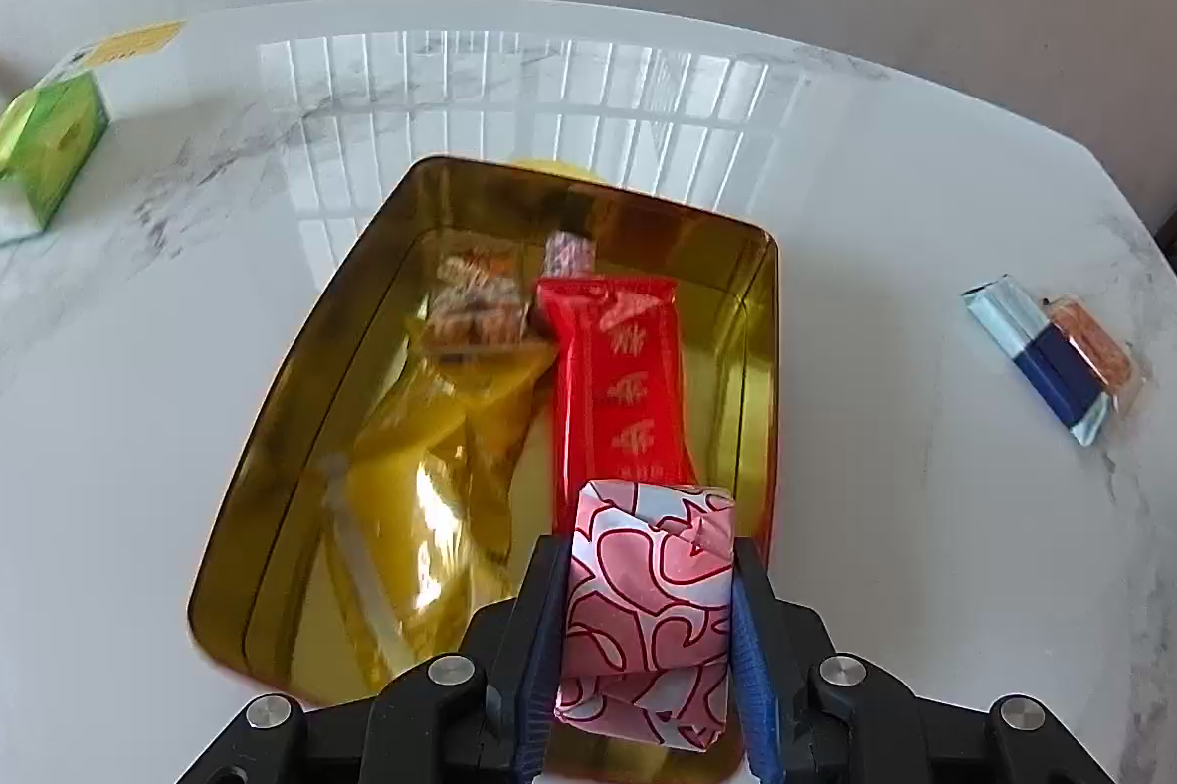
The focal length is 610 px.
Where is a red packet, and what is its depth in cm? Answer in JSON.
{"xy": [620, 373], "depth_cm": 24.3}
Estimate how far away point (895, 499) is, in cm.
27.1
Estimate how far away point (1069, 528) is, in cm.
28.1
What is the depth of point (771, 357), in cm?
24.3
